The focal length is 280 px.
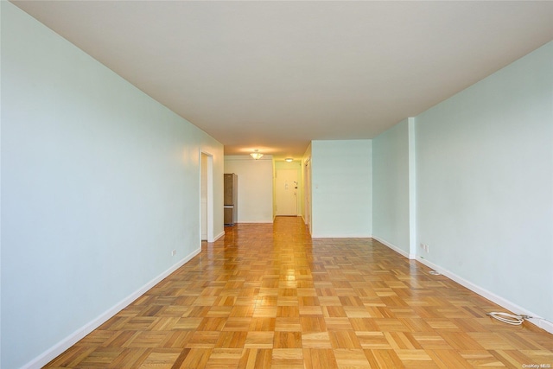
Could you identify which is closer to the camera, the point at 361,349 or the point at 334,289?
the point at 361,349

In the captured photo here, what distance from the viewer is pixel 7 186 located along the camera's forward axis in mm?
1647

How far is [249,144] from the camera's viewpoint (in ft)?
23.5

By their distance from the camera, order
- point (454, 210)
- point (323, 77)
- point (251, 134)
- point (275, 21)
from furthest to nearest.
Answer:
point (251, 134) → point (454, 210) → point (323, 77) → point (275, 21)

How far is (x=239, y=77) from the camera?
110 inches

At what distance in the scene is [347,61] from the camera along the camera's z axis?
249 cm

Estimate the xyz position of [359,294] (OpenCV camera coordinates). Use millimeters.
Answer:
(945, 1244, 3137)

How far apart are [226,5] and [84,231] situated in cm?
203

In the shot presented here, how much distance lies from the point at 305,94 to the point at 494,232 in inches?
99.8

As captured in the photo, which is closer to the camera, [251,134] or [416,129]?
[416,129]

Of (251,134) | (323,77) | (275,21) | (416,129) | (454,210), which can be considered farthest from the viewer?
(251,134)

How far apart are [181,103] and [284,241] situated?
3.84 metres

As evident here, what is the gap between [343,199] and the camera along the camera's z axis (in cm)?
671

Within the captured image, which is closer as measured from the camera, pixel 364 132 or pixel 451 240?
pixel 451 240

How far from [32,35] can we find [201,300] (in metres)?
2.65

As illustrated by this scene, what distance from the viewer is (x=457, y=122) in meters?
3.49

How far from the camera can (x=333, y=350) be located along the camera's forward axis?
2.06 meters

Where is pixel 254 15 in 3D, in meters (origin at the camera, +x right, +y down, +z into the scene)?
(-0.14, -1.10, 1.80)

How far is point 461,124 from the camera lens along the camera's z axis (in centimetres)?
341

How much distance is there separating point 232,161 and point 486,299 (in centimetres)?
807

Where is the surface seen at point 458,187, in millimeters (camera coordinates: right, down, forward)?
(2282, 43, 3473)

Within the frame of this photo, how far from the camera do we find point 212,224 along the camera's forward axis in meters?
6.18

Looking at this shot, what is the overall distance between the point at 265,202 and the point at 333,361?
780 centimetres
